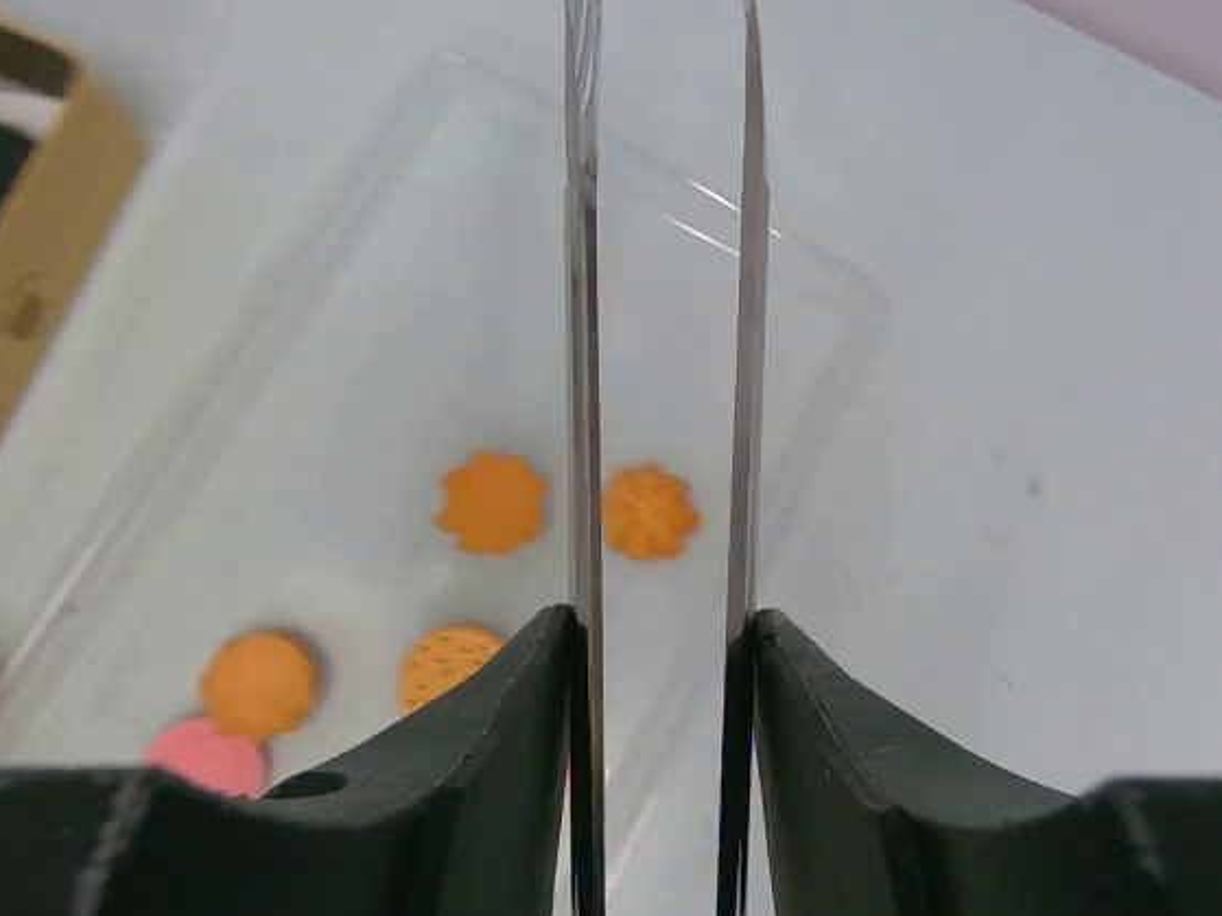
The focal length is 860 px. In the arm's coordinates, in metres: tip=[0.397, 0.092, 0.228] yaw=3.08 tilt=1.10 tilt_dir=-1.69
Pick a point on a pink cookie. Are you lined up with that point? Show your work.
Pink cookie: at (224, 764)
Where the gripper would land if it went straight down: (602, 678)
Error right in the image ≈ -0.143 m
Error up in the image ≈ -0.033 m
Image right, in the arm's axes = (cos(yaw), sin(yaw)) = (cos(3.08), sin(3.08)) = (-0.998, 0.062)
Image up, in the arm's axes = (-sin(yaw), cos(yaw)) = (-0.062, -0.998)
Move = error right × image right + error up × image up = -0.143 × (-0.998, 0.062) + (-0.033) × (-0.062, -0.998) = (0.145, 0.024) m
Target = tip + move = (0.397, 0.092) + (0.145, 0.024) = (0.542, 0.116) m
Length of the move = √(0.145² + 0.024²) = 0.147 m
Lined up (within 0.02 m)? 0.147 ≥ 0.02, so no
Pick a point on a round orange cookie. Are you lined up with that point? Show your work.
Round orange cookie: at (261, 683)
Where the gripper would land if it went straight down: (602, 678)
Error right in the image ≈ -0.130 m
Error up in the image ≈ -0.003 m
Image right, in the arm's axes = (cos(yaw), sin(yaw)) = (cos(3.08), sin(3.08)) = (-0.998, 0.062)
Image up, in the arm's axes = (-sin(yaw), cos(yaw)) = (-0.062, -0.998)
Move = error right × image right + error up × image up = -0.130 × (-0.998, 0.062) + (-0.003) × (-0.062, -0.998) = (0.130, -0.005) m
Target = tip + move = (0.397, 0.092) + (0.130, -0.005) = (0.527, 0.087) m
Length of the move = √(0.130² + (-0.005)²) = 0.130 m
Lined up (within 0.02 m)? 0.130 ≥ 0.02, so no
